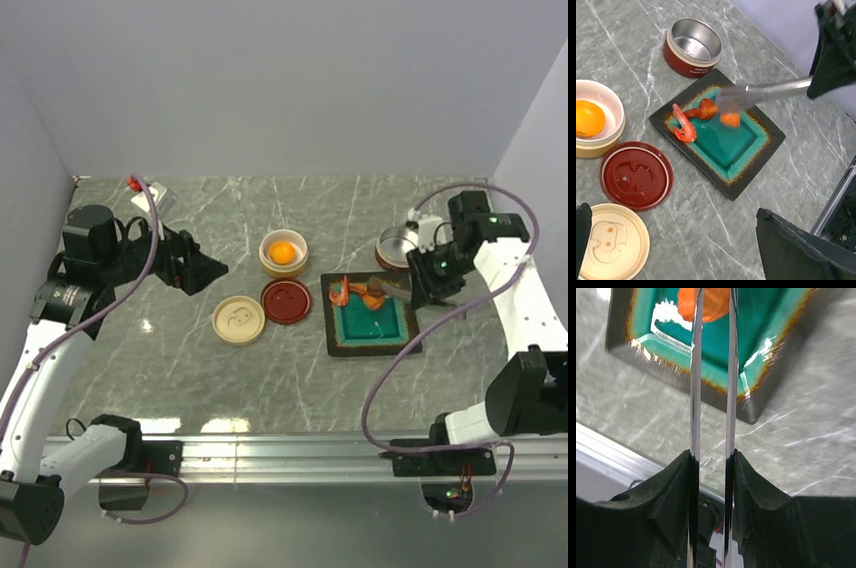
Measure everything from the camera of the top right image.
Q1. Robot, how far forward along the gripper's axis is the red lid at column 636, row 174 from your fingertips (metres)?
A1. 0.225 metres.

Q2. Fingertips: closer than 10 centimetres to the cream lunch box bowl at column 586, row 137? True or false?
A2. False.

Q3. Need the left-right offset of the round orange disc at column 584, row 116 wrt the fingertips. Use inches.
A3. 5.9 inches left.

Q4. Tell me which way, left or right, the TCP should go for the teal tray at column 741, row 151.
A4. Right.

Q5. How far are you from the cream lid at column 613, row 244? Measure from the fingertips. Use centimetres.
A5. 29.7 centimetres.

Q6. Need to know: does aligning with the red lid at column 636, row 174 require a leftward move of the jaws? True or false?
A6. True.

